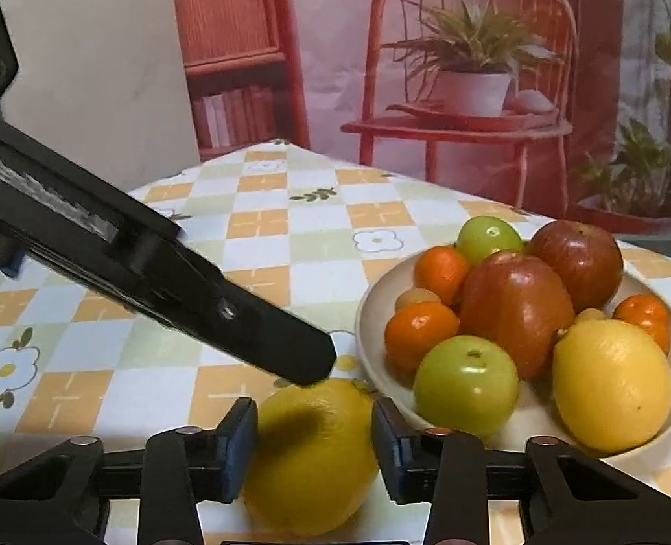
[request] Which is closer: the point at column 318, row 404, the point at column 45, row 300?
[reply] The point at column 318, row 404 is nearer the lens.
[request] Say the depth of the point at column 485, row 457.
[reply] Maybe 89 millimeters.
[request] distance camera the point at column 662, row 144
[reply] It's 867 millimeters away.
